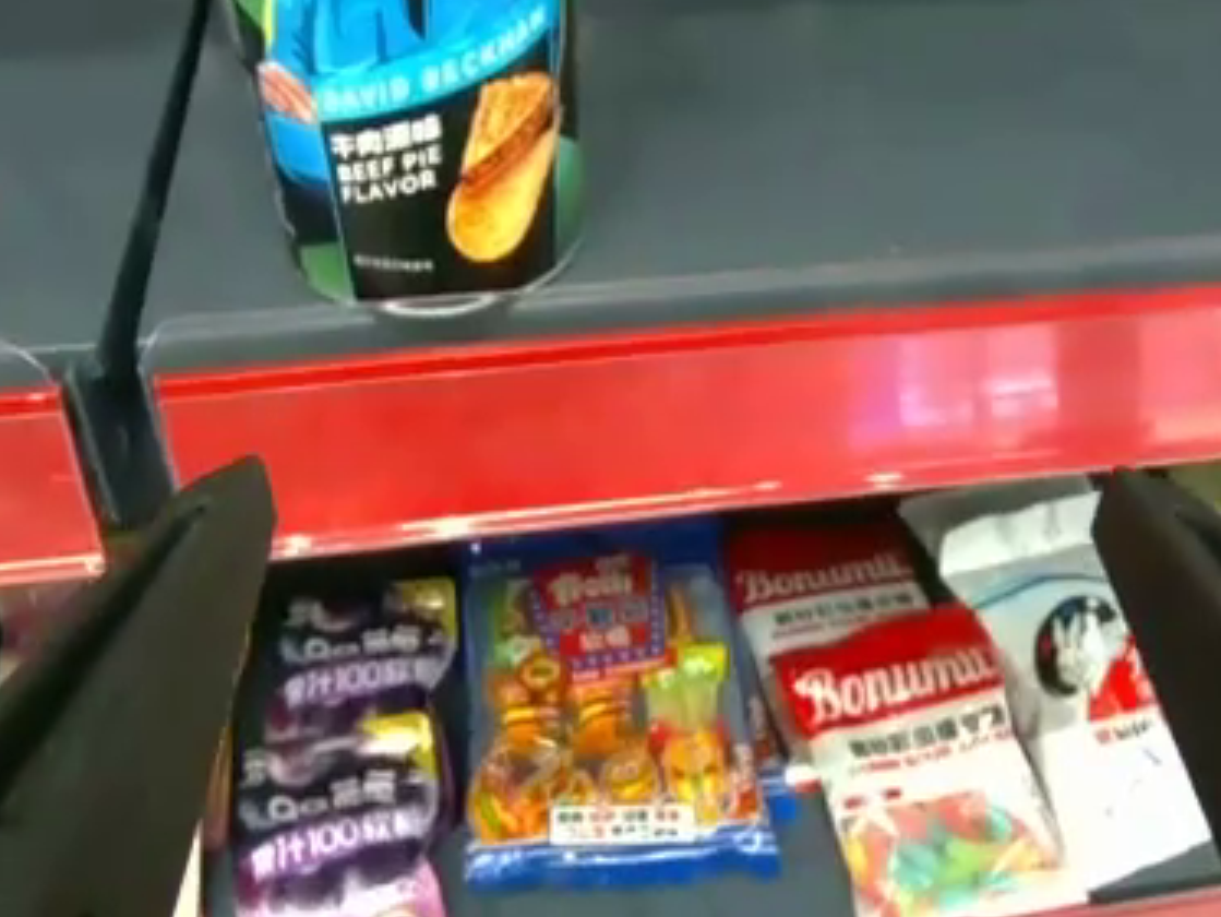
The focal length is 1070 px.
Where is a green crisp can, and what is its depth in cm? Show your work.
Position in the image: (410, 106)
Edges: (261, 130), (575, 117)
Span in the image = √((575 - 261)² + (130 - 117)²) = 314 px
Physical span ≈ 5.8 cm
Depth = focal length · physical span / span in the image = 1070 · 5.8 / 314 = 19.8 cm
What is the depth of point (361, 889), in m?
0.530
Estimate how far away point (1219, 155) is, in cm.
25.9
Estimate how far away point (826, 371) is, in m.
0.219
